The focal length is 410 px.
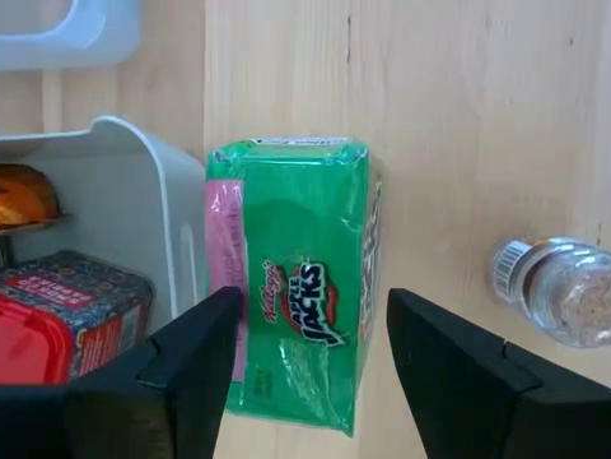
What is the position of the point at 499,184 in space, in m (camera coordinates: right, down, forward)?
(0.096, -0.022, 0.212)

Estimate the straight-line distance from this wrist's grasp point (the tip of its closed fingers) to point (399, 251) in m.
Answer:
0.119

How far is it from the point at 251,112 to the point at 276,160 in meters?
0.124

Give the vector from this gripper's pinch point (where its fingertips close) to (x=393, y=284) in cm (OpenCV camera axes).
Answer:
(4.5, 0.9, 11.2)

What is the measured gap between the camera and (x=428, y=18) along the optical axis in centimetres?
20.4

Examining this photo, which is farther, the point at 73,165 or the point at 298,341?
the point at 73,165

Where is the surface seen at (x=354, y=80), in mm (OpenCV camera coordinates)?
(24, -74, 209)

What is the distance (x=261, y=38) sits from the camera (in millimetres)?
209

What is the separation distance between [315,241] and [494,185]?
0.480 ft

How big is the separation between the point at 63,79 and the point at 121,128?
4.20 inches

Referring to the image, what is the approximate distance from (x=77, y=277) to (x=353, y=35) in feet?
0.608

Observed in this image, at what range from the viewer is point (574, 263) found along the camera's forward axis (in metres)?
0.166

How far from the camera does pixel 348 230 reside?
0.326 ft

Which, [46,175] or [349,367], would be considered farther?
[46,175]

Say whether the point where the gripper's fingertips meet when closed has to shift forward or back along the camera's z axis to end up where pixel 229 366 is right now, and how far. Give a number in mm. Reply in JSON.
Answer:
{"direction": "back", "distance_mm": 17}

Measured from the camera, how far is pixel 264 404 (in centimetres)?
10.7

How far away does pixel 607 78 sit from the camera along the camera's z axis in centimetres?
20.3

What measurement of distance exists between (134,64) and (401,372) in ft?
0.666

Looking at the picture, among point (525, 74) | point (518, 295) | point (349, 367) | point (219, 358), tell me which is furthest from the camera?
point (525, 74)

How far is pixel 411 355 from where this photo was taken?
0.302ft

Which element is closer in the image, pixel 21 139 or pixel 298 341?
pixel 298 341

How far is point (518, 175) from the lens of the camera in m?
0.211

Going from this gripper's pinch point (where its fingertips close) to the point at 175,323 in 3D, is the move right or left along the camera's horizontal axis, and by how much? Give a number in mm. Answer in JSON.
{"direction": "left", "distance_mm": 27}

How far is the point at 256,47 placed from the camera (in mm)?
210

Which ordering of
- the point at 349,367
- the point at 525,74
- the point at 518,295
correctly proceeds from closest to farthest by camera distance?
the point at 349,367
the point at 518,295
the point at 525,74

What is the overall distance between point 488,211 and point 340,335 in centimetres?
14.3

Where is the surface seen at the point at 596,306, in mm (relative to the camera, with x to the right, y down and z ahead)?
(107, 28, 159)
